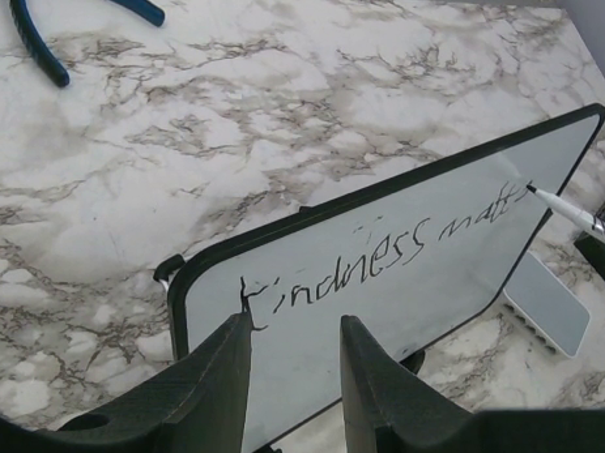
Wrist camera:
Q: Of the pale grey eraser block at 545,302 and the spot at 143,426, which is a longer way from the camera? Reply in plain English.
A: The farther one is the pale grey eraser block at 545,302.
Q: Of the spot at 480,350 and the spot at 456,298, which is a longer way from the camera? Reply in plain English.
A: The farther one is the spot at 480,350.
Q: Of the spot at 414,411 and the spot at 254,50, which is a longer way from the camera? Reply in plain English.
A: The farther one is the spot at 254,50.
